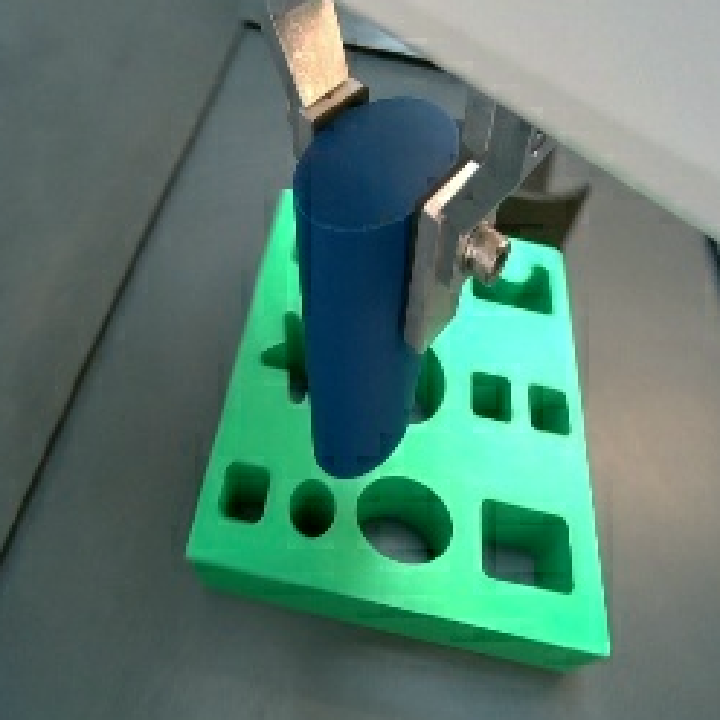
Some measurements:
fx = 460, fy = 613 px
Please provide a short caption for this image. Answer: Robotic peg insertion into a shape-sorting board
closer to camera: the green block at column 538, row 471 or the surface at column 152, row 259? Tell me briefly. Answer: The green block at column 538, row 471, I think.
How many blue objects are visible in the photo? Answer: There is one blue object visible.
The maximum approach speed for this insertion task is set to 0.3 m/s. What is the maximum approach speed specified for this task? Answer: The maximum approach speed is 0.3 m/s.
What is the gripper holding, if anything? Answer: A blue cylindrical peg
